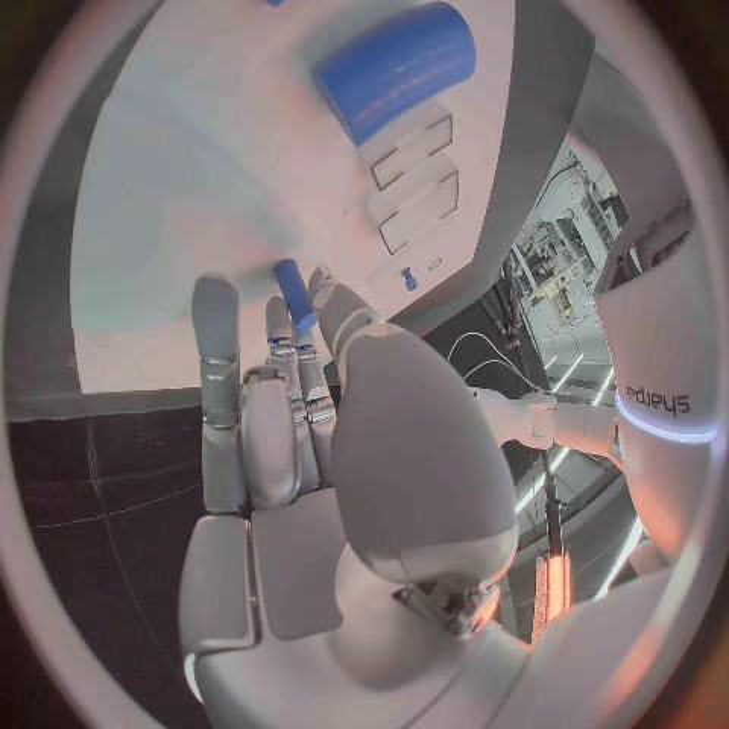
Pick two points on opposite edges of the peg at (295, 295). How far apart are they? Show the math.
Physical size: about 4.3 cm
Edge pixels: (282, 262), (309, 328)
Apparent size = sqrt((309 - 282)^2 + (328 - 262)^2) = 71 px
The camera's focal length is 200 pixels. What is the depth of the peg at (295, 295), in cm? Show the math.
Distance from the camera = focal length * physical size / apparent size = 200 * 4.3 / 71 = 12.1 cm
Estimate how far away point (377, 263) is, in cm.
19.6
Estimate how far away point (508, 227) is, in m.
0.257
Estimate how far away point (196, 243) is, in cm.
8.6
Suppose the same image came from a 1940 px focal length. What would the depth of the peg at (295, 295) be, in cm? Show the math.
Distance from the camera = focal length * physical size / apparent size = 1940 * 4.3 / 71 = 117.5 cm
